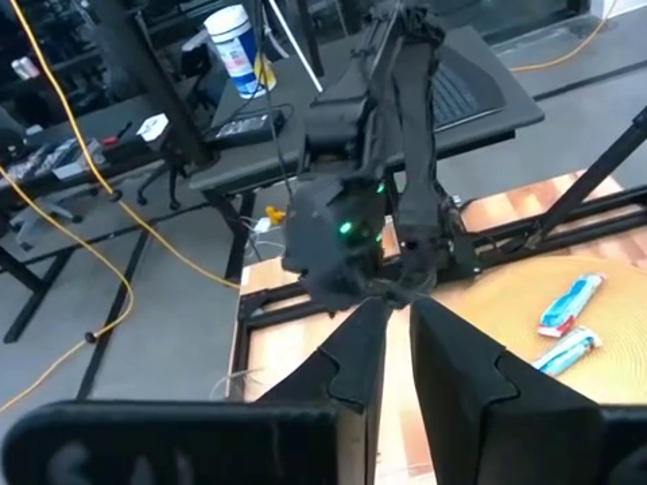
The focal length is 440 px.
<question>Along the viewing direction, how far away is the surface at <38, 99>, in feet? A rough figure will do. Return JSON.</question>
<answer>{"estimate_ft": 11}</answer>
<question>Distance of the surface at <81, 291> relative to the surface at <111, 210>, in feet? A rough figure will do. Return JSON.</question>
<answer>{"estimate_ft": 3}</answer>
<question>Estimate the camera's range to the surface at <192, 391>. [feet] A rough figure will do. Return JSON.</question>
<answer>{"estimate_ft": 6}</answer>
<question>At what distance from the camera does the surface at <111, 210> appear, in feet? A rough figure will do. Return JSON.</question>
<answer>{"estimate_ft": 11}</answer>
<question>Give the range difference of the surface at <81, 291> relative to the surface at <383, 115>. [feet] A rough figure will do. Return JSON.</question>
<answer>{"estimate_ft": 7}</answer>
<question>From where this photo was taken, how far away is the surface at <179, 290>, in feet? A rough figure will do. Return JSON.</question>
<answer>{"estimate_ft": 8}</answer>
